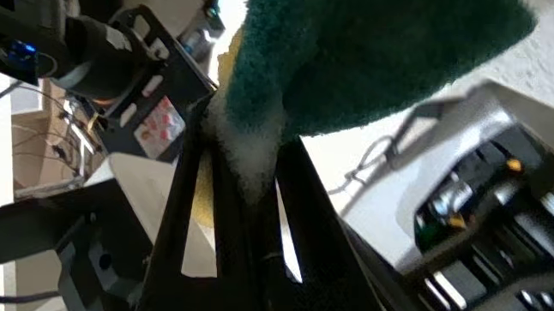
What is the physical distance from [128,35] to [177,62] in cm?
7.1

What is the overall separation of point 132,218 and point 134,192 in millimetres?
19

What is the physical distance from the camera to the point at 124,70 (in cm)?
59.3

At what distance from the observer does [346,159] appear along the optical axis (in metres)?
1.24

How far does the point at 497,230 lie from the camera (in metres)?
1.02

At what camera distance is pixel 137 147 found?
24.67 inches

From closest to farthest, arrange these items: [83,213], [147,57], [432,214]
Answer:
1. [83,213]
2. [147,57]
3. [432,214]

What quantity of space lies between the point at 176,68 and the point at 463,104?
61.1cm

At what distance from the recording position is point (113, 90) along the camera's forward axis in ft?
1.97

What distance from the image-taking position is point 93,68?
1.848 ft

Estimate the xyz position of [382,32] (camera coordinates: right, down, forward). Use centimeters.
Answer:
(2.1, -2.5, 11.6)

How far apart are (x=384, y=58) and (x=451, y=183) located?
3.294 ft

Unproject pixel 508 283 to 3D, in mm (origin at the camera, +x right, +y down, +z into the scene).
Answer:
(362, 202, 954)

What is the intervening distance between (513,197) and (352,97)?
977 millimetres

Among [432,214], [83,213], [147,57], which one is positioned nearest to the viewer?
[83,213]

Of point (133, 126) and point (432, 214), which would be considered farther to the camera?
point (432, 214)

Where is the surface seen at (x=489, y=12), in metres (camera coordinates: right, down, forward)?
(0.044, -0.030, 0.124)

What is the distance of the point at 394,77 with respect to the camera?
0.394ft

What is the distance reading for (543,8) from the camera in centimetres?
29.6

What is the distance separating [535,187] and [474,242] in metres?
0.14

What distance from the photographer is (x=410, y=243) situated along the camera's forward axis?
1.16m

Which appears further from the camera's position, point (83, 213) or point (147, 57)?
point (147, 57)
